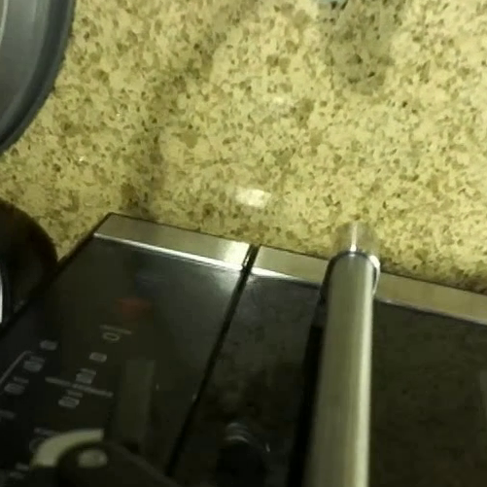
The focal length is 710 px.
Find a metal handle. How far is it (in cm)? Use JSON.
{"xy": [338, 455], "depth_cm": 17.7}
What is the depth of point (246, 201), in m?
0.36
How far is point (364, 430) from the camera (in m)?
0.19
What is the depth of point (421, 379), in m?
0.27
